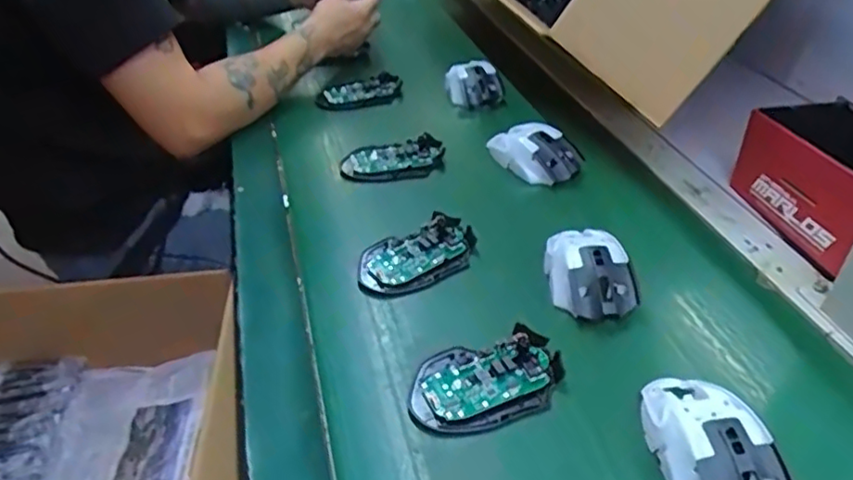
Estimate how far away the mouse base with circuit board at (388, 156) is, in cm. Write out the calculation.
Opposite edges: (340, 174), (445, 149)
Real span: about 12.2 cm
Span in the image = sqrt((445 - 340)^2 + (174 - 149)^2) = 108 px
Focal length: about 620 px
Depth = focal length * real span / span in the image = 620 * 12.2 / 108 = 70.0 cm
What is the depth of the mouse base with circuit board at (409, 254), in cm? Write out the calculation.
Opposite edges: (358, 285), (472, 229)
Real span: about 11.7 cm
Span in the image = sqrt((472 - 358)^2 + (285 - 229)^2) = 127 px
Depth = focal length * real span / span in the image = 620 * 11.7 / 127 = 57.1 cm
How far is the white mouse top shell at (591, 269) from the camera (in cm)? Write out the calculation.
Opposite edges: (543, 272), (633, 272)
Real span: about 7.8 cm
Span in the image = 633 - 543 = 90 px
Depth = focal length * real span / span in the image = 620 * 7.8 / 90 = 53.7 cm
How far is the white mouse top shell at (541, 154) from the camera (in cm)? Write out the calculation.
Opposite edges: (500, 132), (572, 177)
Real span: about 9.5 cm
Span in the image = sqrt((572 - 500)^2 + (177 - 132)^2) = 85 px
Depth = focal length * real span / span in the image = 620 * 9.5 / 85 = 69.3 cm
